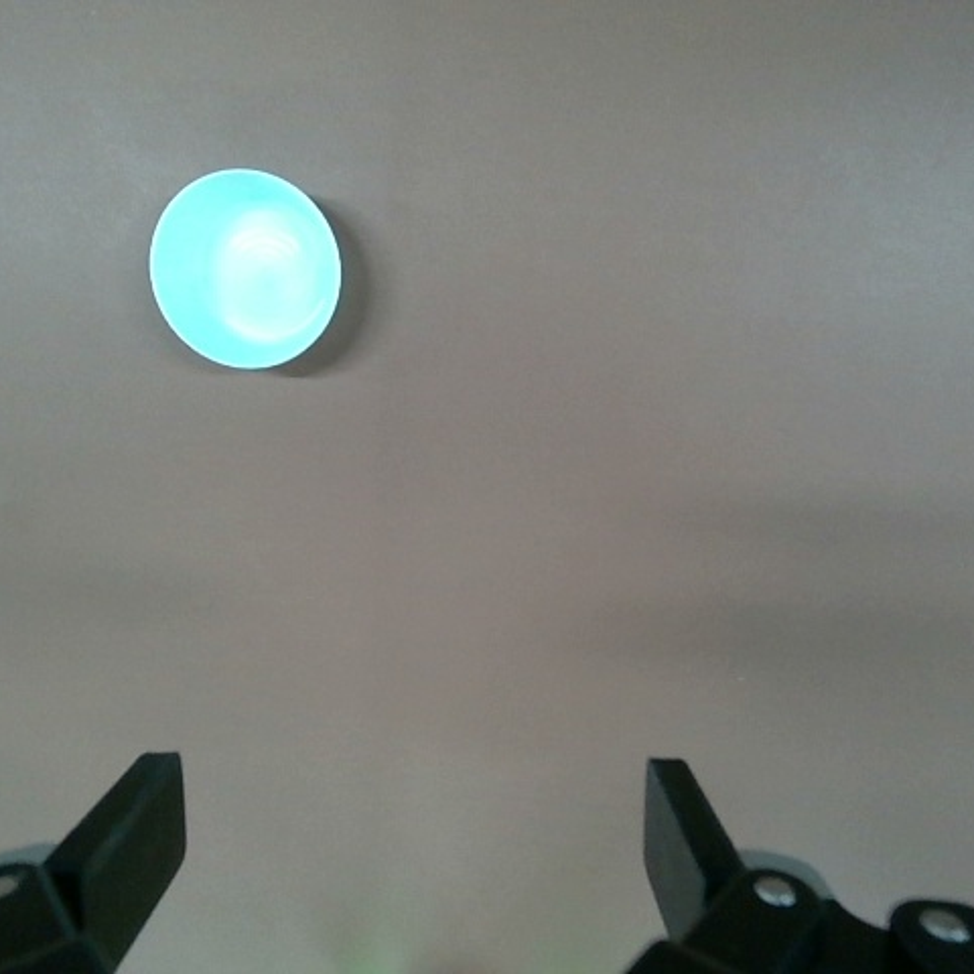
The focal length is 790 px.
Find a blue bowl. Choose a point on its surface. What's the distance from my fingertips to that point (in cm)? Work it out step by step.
Where the fingertips would meet: at (422, 776), depth ≈ 16.4 cm
Blue bowl: at (246, 264), depth ≈ 51.5 cm
Forward = object depth - fingertip depth = 51.5 - 16.4 = 35.1 cm
Right of the fingertips ≈ -13.9 cm
Down from the fingertips ≈ -20.8 cm
Straight-line distance = √(forward² + right² + down²) = √(35.1² + (-13.9)² + (-20.8)²) = 43.1 cm
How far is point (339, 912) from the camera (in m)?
0.631
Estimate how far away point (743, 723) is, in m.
0.578
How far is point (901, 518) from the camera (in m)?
0.541
